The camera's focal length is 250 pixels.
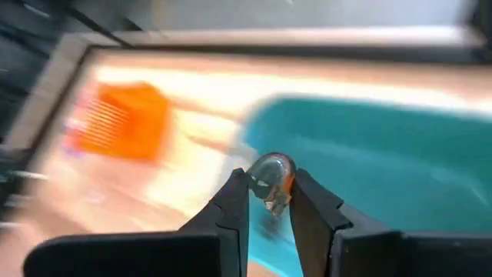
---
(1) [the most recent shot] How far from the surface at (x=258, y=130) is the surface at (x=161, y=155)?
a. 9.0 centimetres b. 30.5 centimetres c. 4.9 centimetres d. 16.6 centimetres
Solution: d
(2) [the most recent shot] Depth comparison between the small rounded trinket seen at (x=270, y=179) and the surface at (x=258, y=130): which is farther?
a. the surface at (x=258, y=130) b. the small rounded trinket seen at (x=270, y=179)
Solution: a
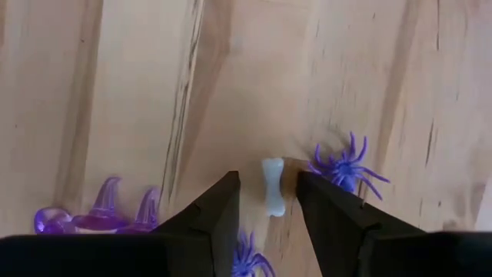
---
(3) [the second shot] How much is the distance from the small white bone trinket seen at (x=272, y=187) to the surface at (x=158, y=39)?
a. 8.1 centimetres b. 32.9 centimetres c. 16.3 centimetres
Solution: a
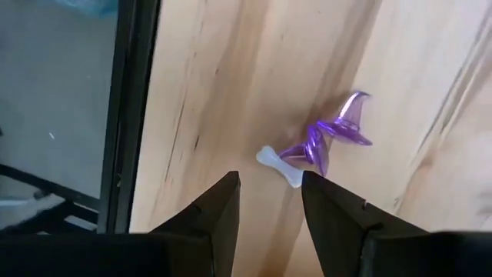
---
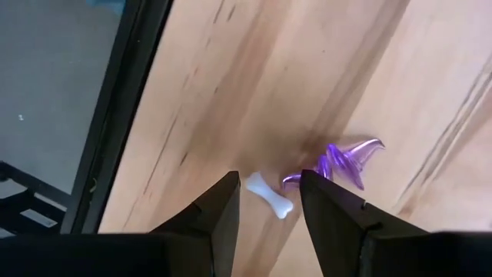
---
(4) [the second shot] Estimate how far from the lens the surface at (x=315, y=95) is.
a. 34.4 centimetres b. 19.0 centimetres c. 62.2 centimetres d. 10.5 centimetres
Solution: d
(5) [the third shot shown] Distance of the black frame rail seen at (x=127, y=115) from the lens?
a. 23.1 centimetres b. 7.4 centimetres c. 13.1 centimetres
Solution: c
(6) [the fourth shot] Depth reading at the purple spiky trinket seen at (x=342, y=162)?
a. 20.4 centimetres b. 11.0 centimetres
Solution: b
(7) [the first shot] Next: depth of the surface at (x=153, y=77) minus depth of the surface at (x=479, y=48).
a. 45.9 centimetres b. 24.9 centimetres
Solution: b
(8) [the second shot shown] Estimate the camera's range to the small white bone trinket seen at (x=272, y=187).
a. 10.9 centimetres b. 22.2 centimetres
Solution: a
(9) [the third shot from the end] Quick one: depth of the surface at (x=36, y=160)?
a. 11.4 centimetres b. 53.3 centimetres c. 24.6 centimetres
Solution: a
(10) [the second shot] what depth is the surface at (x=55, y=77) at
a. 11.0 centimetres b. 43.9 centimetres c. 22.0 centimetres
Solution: a
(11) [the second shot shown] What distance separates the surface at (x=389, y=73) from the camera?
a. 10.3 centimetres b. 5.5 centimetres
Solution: a
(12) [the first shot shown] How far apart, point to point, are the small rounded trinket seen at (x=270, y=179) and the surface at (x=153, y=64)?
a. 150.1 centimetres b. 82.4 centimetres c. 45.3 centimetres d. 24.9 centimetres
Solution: c
